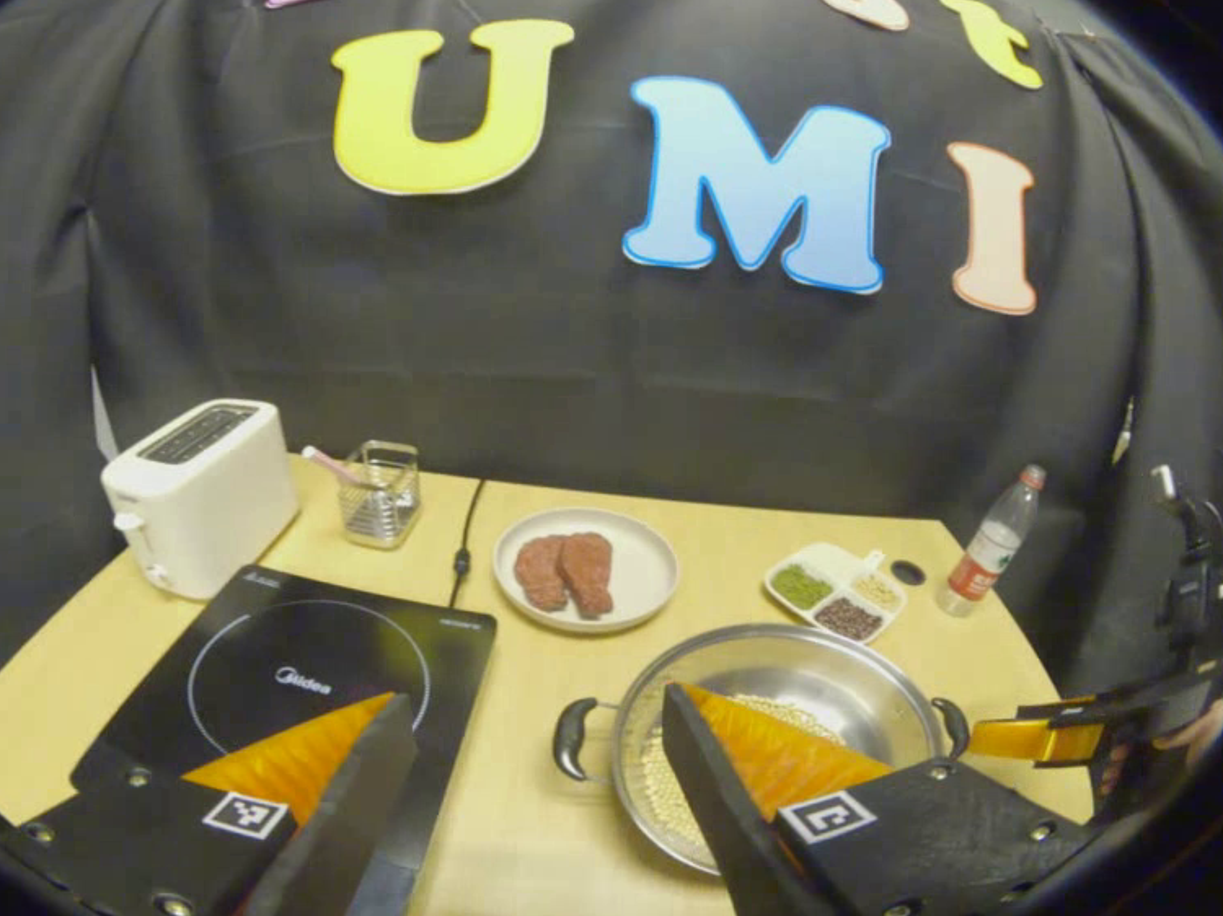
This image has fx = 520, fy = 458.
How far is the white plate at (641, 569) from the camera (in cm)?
63.7
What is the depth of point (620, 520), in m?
0.69
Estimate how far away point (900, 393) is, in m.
0.69
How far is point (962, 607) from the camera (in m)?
0.51
